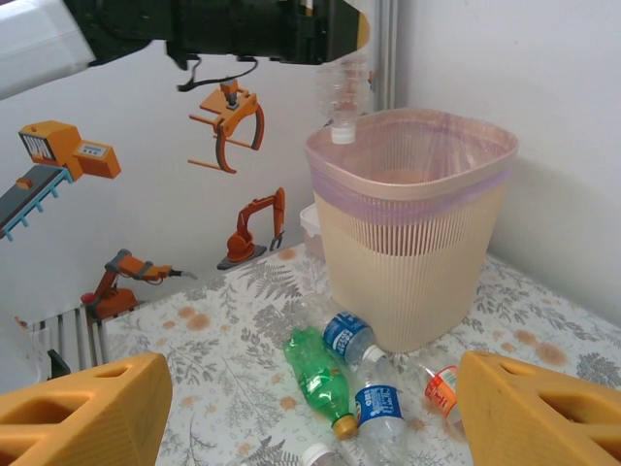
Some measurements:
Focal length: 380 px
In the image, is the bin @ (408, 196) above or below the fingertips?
Above
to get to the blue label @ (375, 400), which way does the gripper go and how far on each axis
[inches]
Right by 3.1 inches, then down by 12.6 inches, then forward by 10.2 inches
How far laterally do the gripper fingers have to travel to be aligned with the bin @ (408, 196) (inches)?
Right by 4.2 inches
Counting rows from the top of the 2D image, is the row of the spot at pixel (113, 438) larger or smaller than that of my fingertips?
Larger
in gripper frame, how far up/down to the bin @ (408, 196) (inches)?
Down by 3.1 inches
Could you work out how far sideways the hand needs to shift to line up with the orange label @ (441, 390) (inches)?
Right by 6.3 inches
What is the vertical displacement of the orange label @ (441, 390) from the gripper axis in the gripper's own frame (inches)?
Down by 12.4 inches
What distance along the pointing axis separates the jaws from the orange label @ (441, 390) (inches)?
Roughly 10.6 inches
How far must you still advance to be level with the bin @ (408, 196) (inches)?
Roughly 12.9 inches
